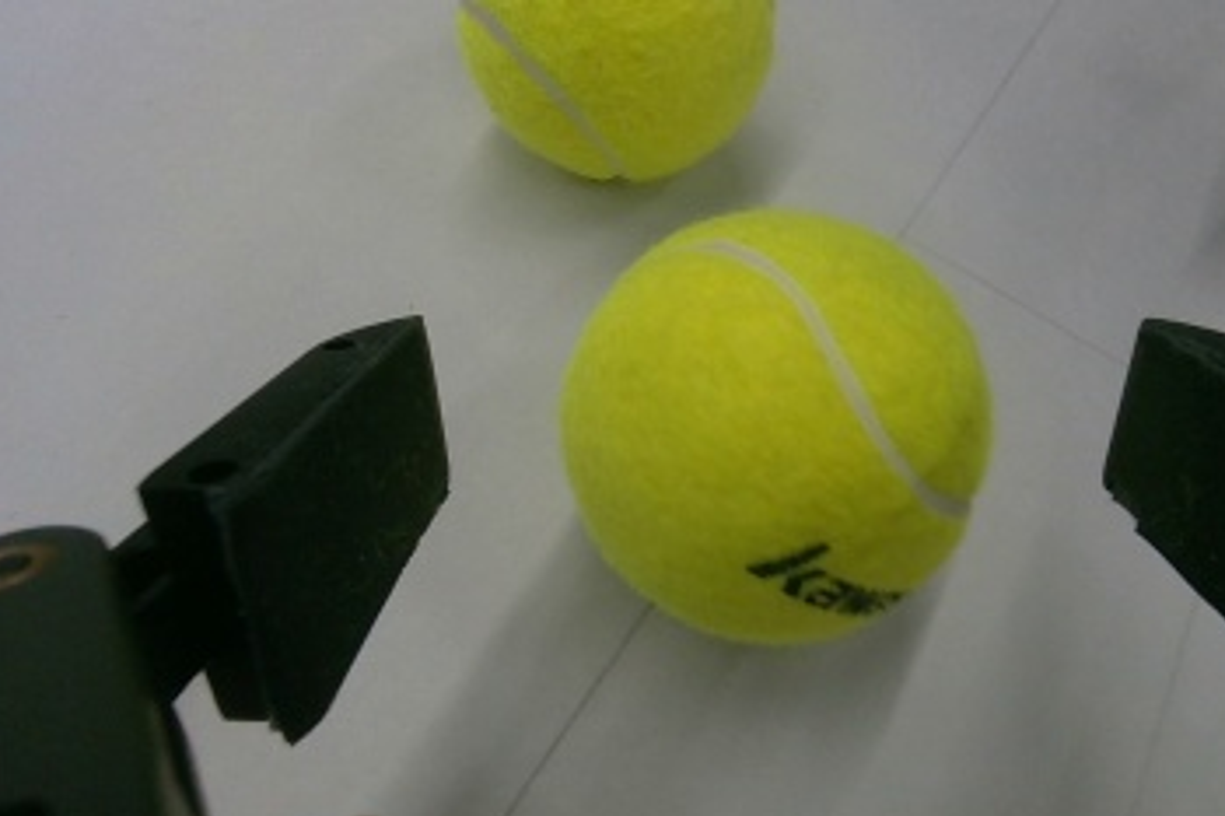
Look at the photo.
- the tennis ball at (x=775, y=397) grip opening (m): 0.058
- lens-to-tennis ball at (x=775, y=397) distance (m): 0.091
